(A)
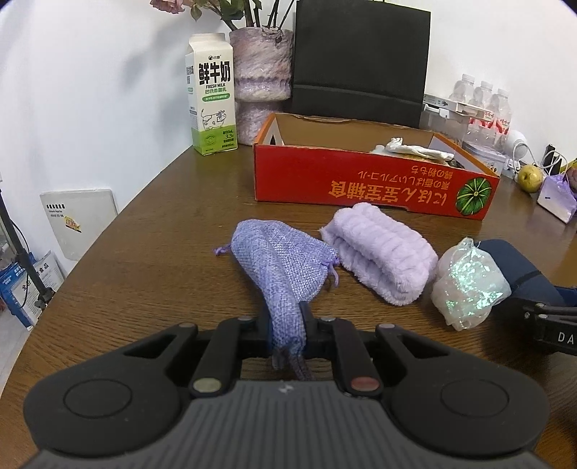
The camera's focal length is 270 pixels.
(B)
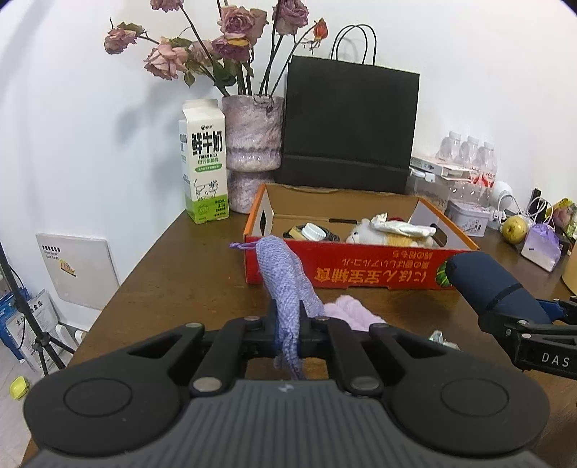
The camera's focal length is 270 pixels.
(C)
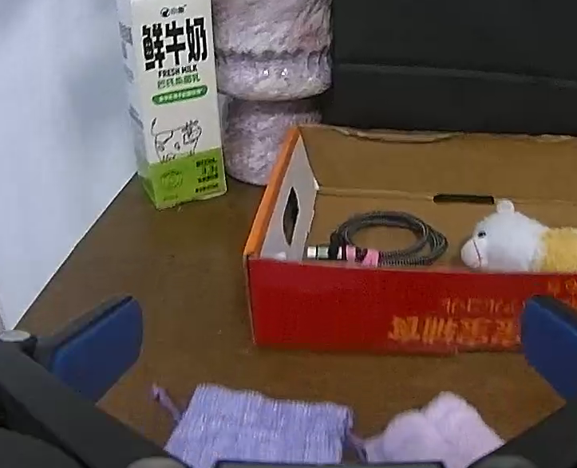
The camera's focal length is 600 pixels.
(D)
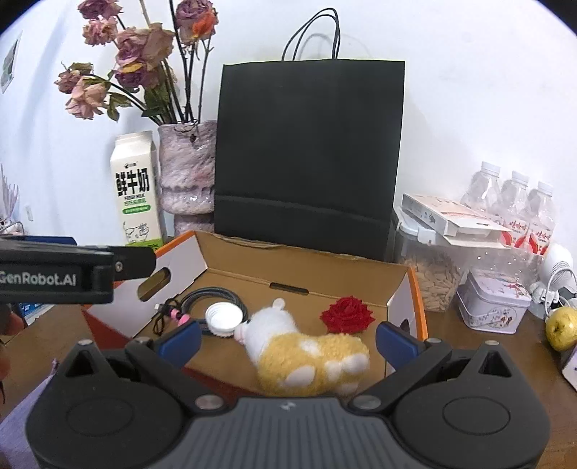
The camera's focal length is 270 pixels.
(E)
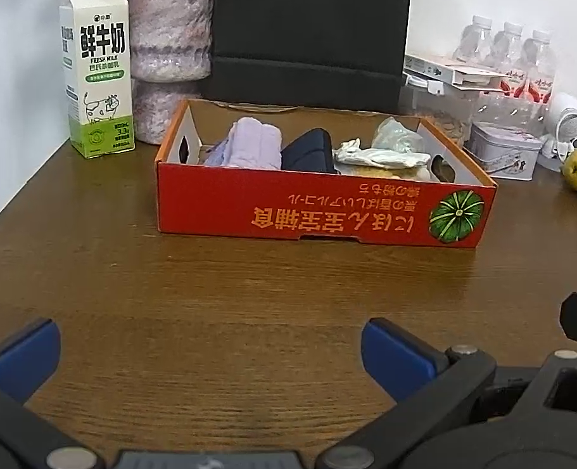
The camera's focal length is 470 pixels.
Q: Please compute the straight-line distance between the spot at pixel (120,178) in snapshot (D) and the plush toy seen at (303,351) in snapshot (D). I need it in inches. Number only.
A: 14.8
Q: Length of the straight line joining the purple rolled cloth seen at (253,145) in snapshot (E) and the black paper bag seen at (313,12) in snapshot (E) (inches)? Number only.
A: 8.7
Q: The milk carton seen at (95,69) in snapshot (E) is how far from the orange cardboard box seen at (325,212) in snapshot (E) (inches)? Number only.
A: 12.9
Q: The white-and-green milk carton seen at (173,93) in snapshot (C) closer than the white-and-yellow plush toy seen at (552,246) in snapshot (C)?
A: Nope
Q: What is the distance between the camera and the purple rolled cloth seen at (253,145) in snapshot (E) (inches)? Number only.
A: 18.2
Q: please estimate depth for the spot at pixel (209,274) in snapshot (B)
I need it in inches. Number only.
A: 13.9
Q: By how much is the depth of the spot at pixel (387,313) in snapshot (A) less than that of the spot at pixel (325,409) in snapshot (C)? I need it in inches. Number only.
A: 5.4
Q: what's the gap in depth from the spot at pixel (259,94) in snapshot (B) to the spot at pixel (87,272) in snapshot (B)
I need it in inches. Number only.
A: 13.1
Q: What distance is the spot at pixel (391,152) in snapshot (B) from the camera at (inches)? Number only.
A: 18.6
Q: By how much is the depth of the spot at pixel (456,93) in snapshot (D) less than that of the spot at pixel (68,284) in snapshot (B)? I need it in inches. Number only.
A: 19.9
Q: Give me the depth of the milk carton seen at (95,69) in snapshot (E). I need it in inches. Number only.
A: 20.1
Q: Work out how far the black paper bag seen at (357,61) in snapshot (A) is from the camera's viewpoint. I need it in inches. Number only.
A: 15.6
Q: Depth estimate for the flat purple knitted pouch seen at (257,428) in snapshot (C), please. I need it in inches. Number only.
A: 12.3
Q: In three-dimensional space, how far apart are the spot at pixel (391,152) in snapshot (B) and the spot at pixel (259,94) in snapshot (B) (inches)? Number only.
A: 10.6
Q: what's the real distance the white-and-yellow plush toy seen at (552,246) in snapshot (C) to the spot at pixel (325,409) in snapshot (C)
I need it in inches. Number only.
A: 7.3
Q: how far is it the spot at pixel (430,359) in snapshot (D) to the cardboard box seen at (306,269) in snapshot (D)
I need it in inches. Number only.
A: 11.5
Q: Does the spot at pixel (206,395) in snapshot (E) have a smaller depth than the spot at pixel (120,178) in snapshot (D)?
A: Yep
